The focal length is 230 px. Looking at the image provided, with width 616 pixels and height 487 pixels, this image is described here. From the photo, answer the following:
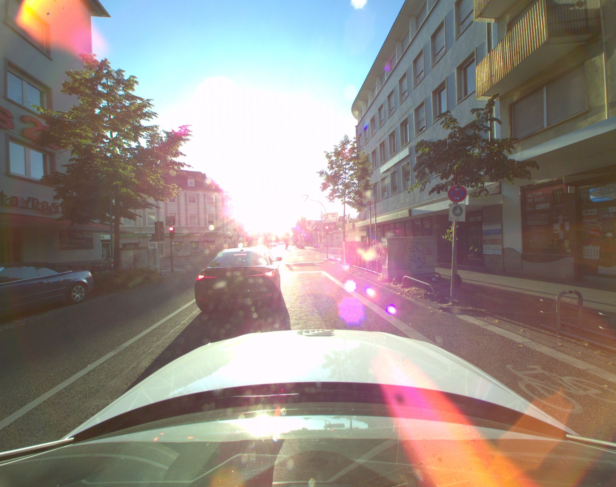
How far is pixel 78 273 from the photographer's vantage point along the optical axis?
7159 mm

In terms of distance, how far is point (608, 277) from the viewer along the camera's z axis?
6.41 m

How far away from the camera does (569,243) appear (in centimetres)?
723

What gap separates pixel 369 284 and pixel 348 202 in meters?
8.90

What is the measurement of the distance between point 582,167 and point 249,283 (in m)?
10.0

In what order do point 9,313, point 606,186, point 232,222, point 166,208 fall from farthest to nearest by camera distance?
point 232,222 → point 166,208 → point 606,186 → point 9,313

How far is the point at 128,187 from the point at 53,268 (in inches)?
159

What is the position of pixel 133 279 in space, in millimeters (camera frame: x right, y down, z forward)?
(-7496, 1561, 9685)

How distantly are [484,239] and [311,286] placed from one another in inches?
320

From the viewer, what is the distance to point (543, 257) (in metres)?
7.96

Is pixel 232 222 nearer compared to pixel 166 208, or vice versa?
pixel 166 208

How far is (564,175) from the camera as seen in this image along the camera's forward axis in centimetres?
722

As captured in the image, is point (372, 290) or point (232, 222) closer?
point (372, 290)

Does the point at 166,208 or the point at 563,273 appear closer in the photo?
the point at 563,273

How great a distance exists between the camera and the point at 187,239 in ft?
126

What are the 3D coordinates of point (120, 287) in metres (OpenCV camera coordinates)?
(-7.40, 1.72, 8.90)

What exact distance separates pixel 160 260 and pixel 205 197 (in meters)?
30.8

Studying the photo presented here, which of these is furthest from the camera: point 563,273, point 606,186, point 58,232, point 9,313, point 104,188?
point 58,232

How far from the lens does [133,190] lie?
10.5 m

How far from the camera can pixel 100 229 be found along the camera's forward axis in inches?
457

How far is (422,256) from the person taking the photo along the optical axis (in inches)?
356

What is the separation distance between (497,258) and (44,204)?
20.4 metres

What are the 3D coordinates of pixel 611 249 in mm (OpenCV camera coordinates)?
(8238, 190, 6346)
